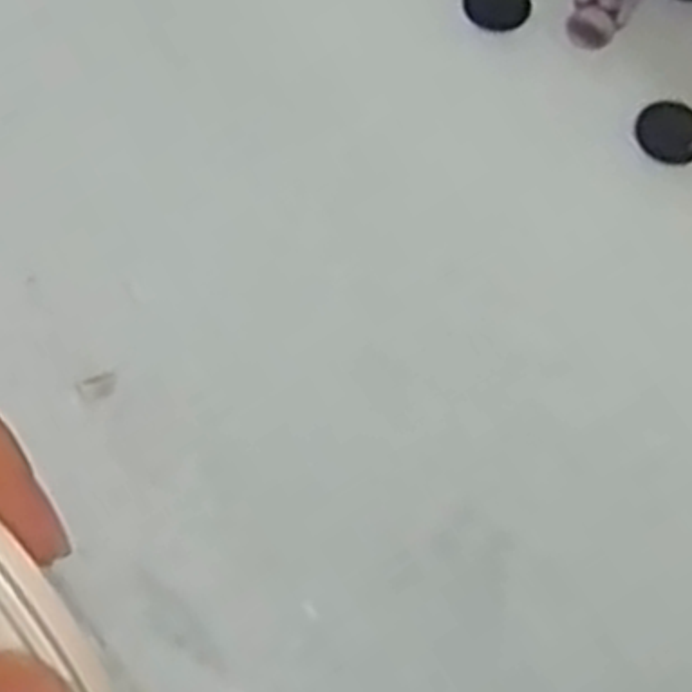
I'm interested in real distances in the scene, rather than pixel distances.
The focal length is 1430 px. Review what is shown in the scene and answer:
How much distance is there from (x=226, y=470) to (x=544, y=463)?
0.062 meters

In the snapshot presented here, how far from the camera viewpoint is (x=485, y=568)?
0.922ft

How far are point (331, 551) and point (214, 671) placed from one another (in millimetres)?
31

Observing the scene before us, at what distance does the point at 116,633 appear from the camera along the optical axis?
10.56 inches

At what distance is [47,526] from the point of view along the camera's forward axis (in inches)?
9.01

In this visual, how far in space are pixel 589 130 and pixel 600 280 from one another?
0.034m

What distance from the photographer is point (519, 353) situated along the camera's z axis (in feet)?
0.973

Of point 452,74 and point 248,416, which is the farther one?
point 452,74

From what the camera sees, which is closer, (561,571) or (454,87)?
(561,571)

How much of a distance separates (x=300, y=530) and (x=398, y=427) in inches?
1.11

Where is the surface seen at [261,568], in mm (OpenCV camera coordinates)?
(-16, 41, 275)

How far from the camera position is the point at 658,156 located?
0.315 meters

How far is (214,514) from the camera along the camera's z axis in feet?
0.910

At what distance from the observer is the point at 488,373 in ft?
0.966

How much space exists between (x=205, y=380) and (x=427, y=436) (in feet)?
0.148

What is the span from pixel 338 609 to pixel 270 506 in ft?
0.075

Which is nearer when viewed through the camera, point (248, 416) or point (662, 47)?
point (248, 416)

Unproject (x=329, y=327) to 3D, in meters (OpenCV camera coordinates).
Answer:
(-0.003, -0.004, 0.291)

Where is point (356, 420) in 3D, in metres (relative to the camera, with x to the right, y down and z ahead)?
(0.002, 0.014, 0.287)

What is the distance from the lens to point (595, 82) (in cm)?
31.6

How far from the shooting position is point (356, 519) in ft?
0.922
